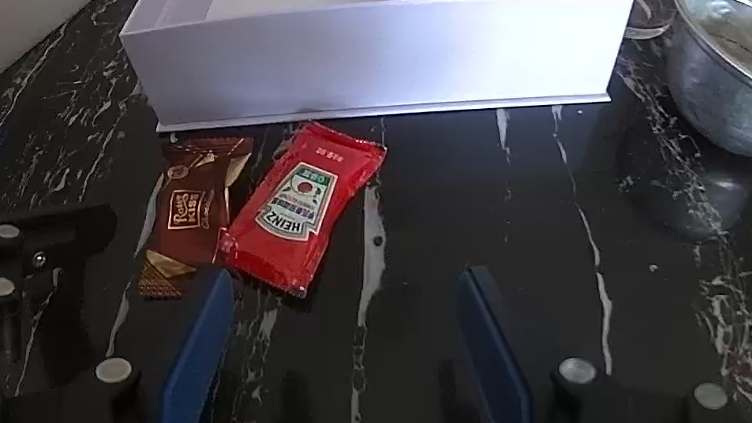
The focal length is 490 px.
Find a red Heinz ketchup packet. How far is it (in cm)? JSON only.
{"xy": [277, 240], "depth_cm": 16.9}
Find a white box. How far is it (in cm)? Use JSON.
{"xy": [237, 33], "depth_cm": 18.9}
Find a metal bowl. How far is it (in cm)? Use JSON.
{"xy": [742, 72], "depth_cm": 14.1}
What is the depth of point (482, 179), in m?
0.19
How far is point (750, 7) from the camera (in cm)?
18.5
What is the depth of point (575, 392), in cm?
6.6
